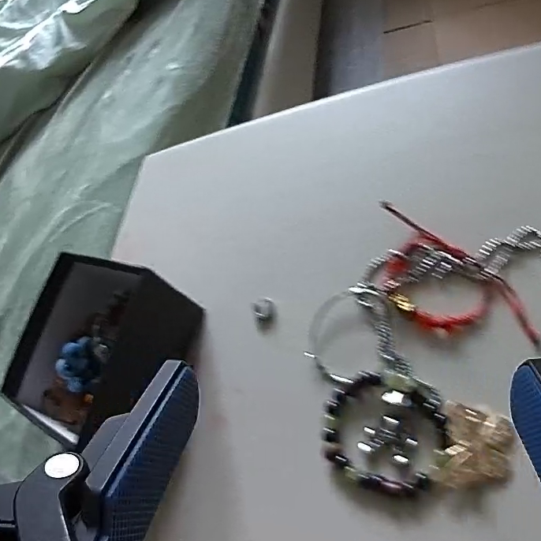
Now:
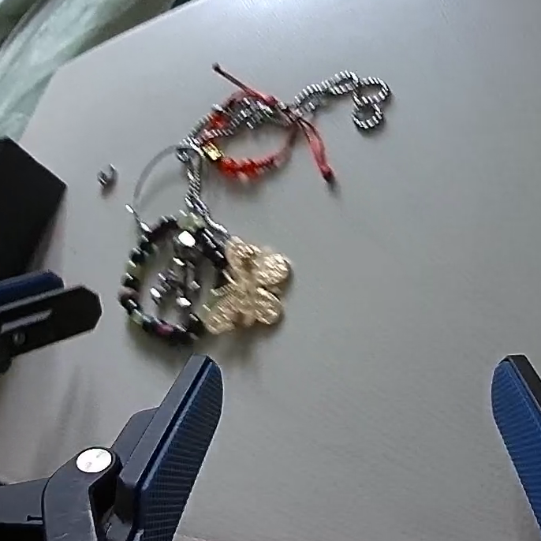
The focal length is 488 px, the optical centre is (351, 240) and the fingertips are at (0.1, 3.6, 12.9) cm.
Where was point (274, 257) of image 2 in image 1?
[496, 417]
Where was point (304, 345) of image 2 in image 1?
[535, 496]
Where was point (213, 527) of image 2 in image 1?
out of view
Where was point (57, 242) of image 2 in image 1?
[208, 376]
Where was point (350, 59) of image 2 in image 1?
[521, 206]
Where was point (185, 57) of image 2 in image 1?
[321, 172]
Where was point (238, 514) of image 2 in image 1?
out of view
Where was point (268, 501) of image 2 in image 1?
out of view
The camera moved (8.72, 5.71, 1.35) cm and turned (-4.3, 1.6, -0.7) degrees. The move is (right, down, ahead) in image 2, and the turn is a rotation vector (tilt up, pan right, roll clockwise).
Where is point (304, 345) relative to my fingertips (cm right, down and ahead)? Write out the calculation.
Same point in image 1: (535, 496)
Lens distortion: too large to triangulate
Estimated depth: about 16.8 cm
Right of the camera = (x - centre x) * depth / focal length = (304 - 351) * 16.8 / 488 = -1.6 cm
Down from the camera = (y - centre y) * depth / focal length = (345 - 240) * 16.8 / 488 = 3.6 cm
From the fingertips = (right, down, depth) - fingertips = (-1.6, 3.6, 16.8) - (0.1, 3.6, 12.9) = (-1.7, 0.0, 3.9) cm
Between the fingers? no
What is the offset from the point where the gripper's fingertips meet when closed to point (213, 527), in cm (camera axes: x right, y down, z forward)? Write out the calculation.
Same point in image 1: out of view, so can't triangulate
Estimated depth: about 14.2 cm
Right of the camera: about -4.7 cm
Down from the camera: about 9.9 cm
From the fingertips = (right, down, depth) - fingertips = (-4.7, 9.9, 14.2) - (0.1, 3.6, 12.9) = (-4.8, 6.3, 1.3) cm
Between the fingers? no
